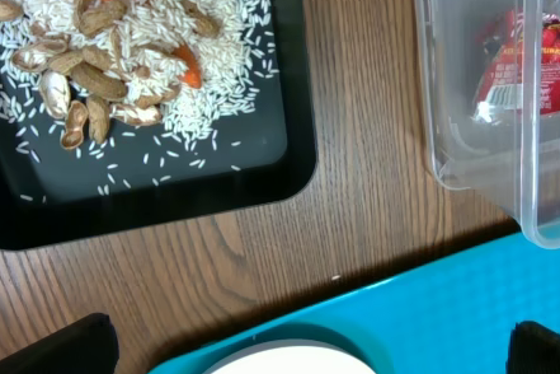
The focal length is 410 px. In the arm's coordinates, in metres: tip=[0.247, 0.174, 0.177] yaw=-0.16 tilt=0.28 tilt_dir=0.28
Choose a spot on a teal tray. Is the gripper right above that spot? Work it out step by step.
Teal tray: pixel (423, 323)
Going straight down, the gripper lands at: (239, 151)
Error right in the image ≈ 0.146 m
Error up in the image ≈ -0.156 m
Image right, in the arm's axes = (cos(yaw), sin(yaw)) = (cos(-0.16), sin(-0.16)) = (0.987, -0.159)
Image up, in the arm's axes = (-sin(yaw), cos(yaw)) = (0.159, 0.987)
Move = error right × image right + error up × image up = 0.146 × (0.987, -0.159) + (-0.156) × (0.159, 0.987) = (0.119, -0.177) m
Goal = tip + move = (0.247, 0.174) + (0.119, -0.177) = (0.366, -0.003) m
Length of the move = √(0.119² + (-0.177)²) = 0.213 m
Lined up (within 0.02 m)? 0.213 ≥ 0.02, so no
